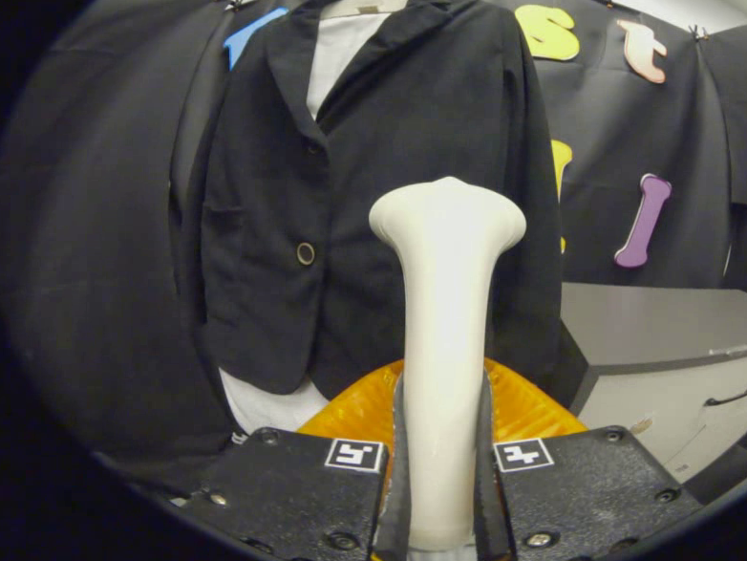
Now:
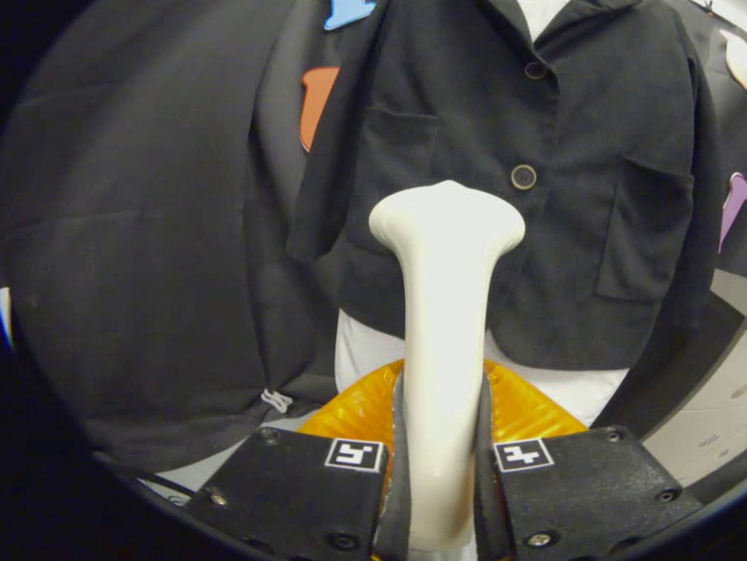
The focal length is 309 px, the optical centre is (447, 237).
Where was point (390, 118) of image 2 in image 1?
[213, 214]
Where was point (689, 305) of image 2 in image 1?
[536, 344]
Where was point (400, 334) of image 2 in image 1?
[256, 385]
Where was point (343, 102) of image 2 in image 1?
[193, 195]
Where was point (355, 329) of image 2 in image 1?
[235, 385]
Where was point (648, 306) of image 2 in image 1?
hidden
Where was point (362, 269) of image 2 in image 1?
[220, 334]
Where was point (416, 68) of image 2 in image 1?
[229, 161]
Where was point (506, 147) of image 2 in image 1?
[291, 228]
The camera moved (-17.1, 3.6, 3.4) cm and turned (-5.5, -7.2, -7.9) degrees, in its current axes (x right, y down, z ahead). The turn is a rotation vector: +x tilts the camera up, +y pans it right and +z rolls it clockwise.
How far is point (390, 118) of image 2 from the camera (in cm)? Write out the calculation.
In image 1: (213, 214)
Lens distortion: too large to triangulate
Depth by eye: about 27.6 cm
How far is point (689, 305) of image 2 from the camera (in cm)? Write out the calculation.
In image 1: (536, 344)
Lens distortion: too large to triangulate
Depth by eye: about 27.2 cm
